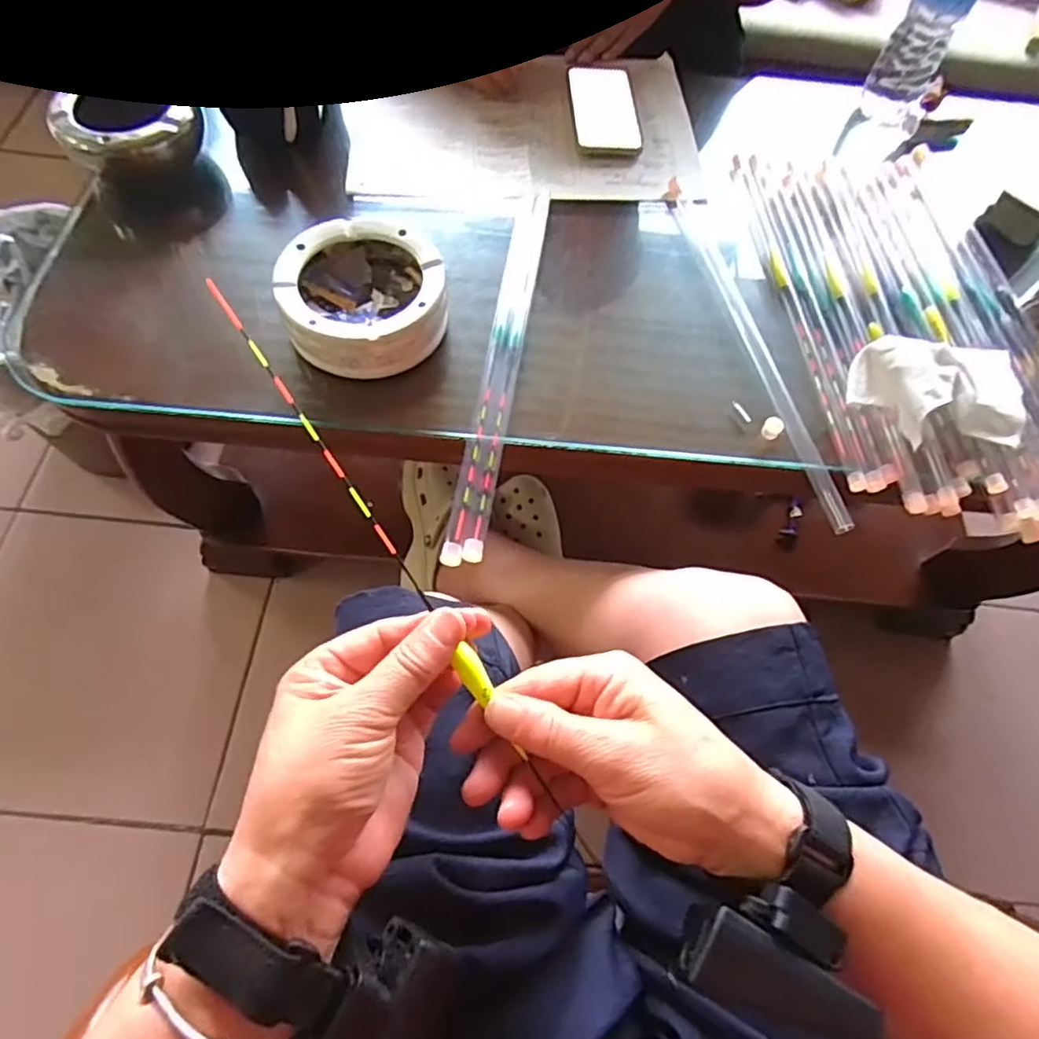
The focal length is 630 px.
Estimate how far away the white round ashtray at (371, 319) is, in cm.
55.9
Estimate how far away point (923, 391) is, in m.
0.506
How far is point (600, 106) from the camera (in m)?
0.730
